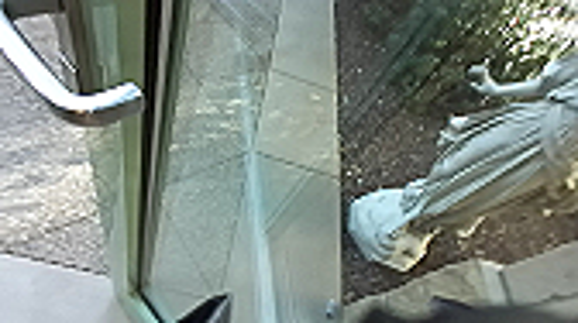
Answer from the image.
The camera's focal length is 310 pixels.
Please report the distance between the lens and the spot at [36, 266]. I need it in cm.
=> 106.5 cm.
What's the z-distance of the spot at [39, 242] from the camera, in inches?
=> 43.4 in.
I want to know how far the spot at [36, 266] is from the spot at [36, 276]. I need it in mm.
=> 36 mm.
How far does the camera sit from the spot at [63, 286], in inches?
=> 42.3 in.
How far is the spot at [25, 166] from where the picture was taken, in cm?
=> 123.6 cm.
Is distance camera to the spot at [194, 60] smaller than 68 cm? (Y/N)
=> Y.
